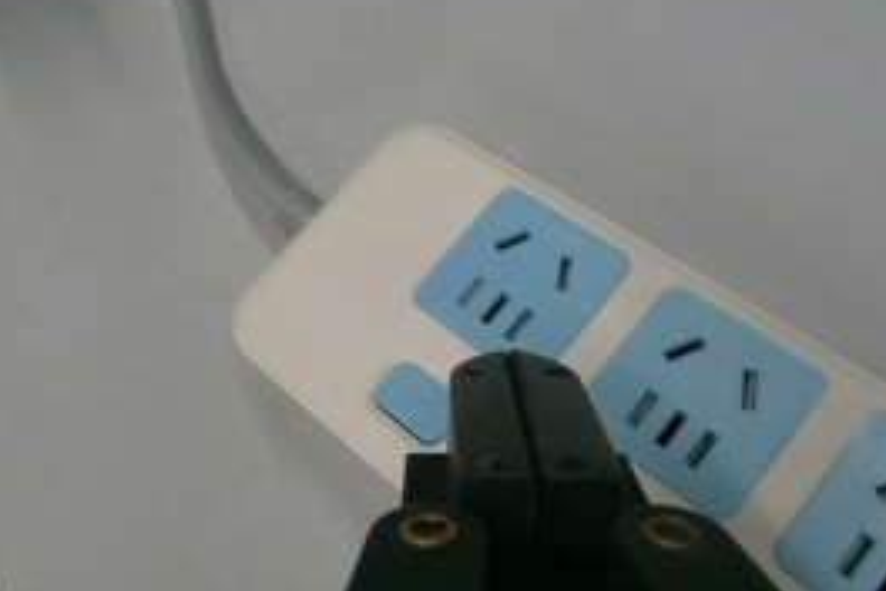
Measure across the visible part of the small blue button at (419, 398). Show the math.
Physical size ≈ 1.1 cm
Endpoints: (401, 423), (434, 381)
Size in pixels = √((434 − 401)² + (423 − 381)²) = 53 px
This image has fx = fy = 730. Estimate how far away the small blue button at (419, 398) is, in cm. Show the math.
Distance = focal length × physical size / size in pixels = 730 × 1.1 / 53 = 15.2 cm
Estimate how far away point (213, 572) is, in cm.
17.4
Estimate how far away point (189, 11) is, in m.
0.247
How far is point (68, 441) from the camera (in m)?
0.197
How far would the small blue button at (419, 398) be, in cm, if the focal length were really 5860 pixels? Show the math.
Distance = focal length × physical size / size in pixels = 5860 × 1.1 / 53 = 121.6 cm
